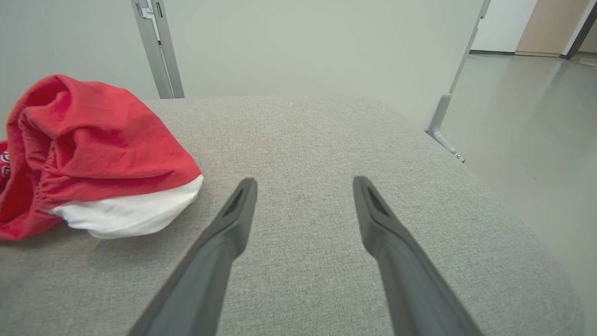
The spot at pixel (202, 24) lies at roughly 0.652 metres from the camera.
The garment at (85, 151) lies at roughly 0.149 metres from the camera.
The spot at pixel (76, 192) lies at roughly 0.150 metres from the camera.
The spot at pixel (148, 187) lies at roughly 0.180 metres from the camera.
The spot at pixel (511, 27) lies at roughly 3.191 metres from the camera.
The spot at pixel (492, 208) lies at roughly 0.269 metres from the camera.
